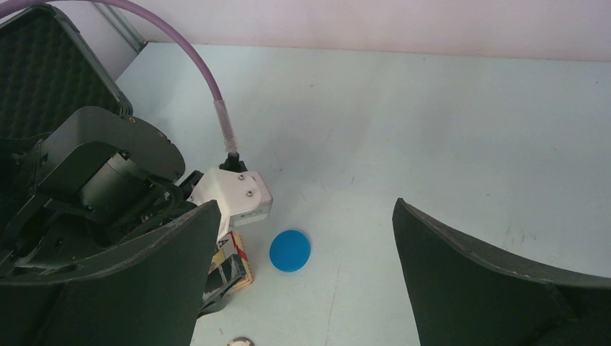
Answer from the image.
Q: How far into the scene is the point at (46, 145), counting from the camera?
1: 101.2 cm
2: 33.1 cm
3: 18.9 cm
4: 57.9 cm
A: 3
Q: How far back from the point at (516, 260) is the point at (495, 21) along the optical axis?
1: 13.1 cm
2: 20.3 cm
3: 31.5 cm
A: 3
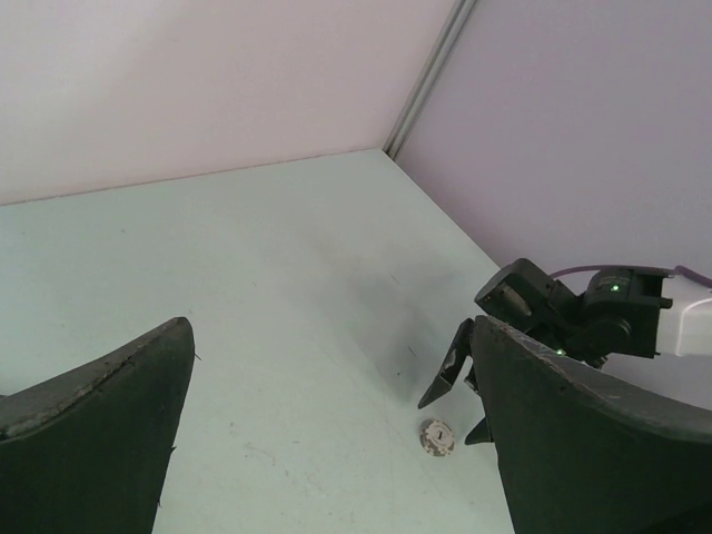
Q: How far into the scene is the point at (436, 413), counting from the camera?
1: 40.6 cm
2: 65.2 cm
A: 2
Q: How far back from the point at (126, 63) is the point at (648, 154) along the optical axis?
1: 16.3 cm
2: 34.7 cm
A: 1
